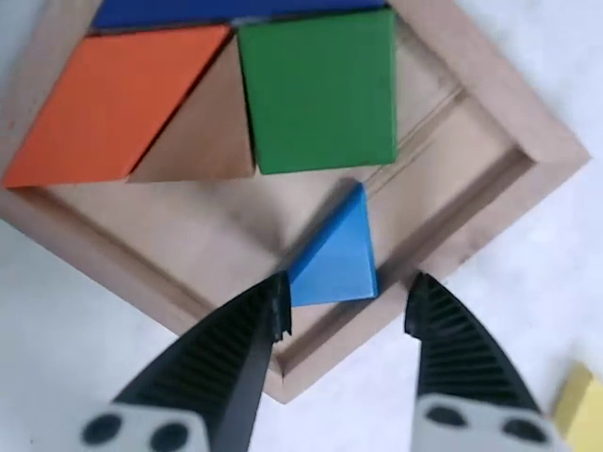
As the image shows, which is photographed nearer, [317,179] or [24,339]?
[317,179]

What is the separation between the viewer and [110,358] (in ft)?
0.49

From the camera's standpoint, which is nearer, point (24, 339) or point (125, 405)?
point (125, 405)

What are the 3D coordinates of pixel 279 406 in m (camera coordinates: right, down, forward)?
(-0.012, 0.066, 0.157)

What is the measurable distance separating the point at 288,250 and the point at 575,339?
0.10 metres

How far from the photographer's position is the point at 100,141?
0.11 meters

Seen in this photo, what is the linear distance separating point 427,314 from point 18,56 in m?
0.12

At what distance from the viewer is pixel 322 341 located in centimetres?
13.7

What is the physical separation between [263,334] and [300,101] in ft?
0.19

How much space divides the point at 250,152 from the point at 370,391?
0.10m

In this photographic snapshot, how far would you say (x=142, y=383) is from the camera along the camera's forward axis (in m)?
0.09

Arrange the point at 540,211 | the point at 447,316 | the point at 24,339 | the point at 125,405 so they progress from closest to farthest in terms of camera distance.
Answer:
1. the point at 125,405
2. the point at 447,316
3. the point at 540,211
4. the point at 24,339

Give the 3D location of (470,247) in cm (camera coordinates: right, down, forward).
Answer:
(4.5, 0.6, 12.1)

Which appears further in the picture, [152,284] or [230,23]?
[152,284]

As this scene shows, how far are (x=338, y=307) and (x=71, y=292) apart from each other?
8.6 cm

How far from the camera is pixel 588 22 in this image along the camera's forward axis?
102mm

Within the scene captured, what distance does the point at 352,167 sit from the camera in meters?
0.11

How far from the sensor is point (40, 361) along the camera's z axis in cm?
15.1

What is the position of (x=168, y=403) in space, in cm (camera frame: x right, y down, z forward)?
(-2.8, 3.4, 8.2)

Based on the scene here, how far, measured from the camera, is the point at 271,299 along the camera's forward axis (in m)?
0.11

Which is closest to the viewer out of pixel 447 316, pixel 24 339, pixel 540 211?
pixel 447 316

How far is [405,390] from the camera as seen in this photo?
0.502ft

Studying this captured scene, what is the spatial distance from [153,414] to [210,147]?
0.06 meters
